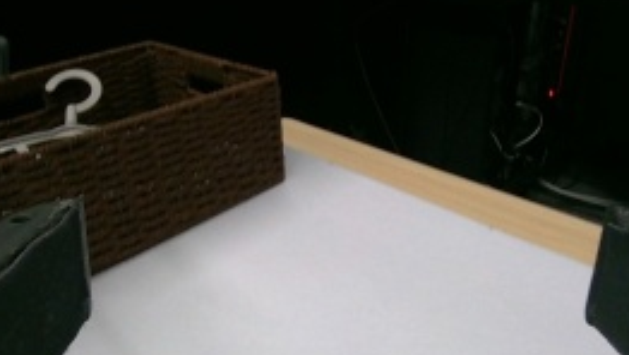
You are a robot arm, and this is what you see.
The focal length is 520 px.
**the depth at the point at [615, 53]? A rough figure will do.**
about 1.50 meters

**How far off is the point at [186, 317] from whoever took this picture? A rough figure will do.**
about 0.39 meters

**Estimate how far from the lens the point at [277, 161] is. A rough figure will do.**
about 0.56 meters

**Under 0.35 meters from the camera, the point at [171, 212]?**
no

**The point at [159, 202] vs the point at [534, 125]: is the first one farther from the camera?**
no

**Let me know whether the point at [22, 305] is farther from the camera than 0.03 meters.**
yes

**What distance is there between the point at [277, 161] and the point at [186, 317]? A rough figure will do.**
about 0.21 meters

